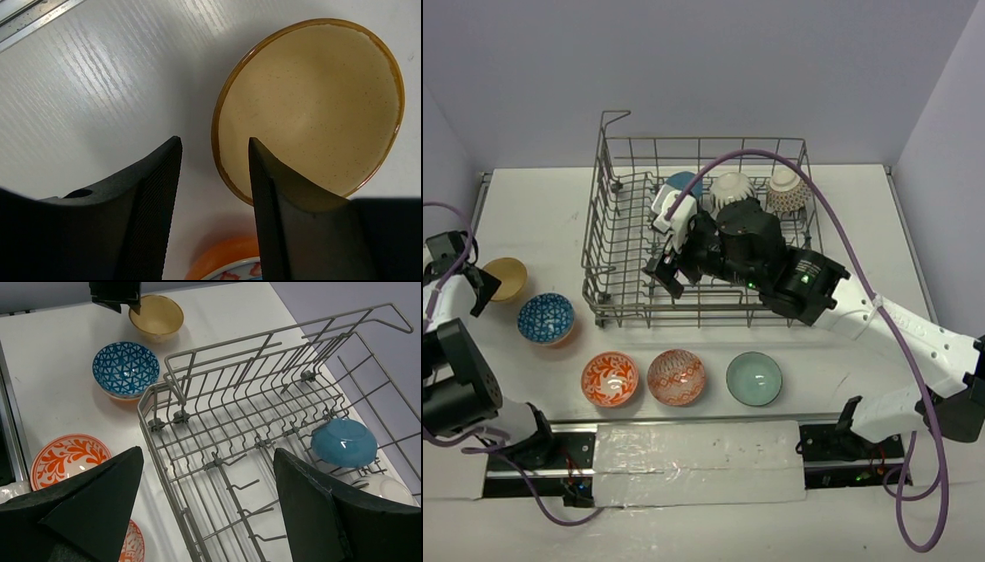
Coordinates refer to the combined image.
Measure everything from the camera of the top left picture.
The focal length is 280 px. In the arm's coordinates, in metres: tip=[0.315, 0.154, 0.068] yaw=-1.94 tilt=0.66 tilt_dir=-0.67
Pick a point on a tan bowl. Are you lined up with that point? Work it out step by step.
Tan bowl: at (313, 106)
Spot straight below the gripper: (213, 142)
Error right in the image ≈ 0.083 m
Error up in the image ≈ 0.004 m
Image right, in the arm's axes = (cos(yaw), sin(yaw)) = (cos(-1.94), sin(-1.94)) = (-0.361, -0.933)
Image up, in the arm's axes = (-sin(yaw), cos(yaw)) = (0.933, -0.361)
Move = error right * image right + error up * image up = 0.083 * (-0.361, -0.933) + 0.004 * (0.933, -0.361) = (-0.026, -0.079) m
Goal = tip + move = (0.315, 0.154) + (-0.026, -0.079) = (0.289, 0.075) m
Distance to move = sqrt((-0.026)^2 + (-0.079)^2) = 0.083 m
Lined up (within 0.02 m)? 0.083 >= 0.02, so no
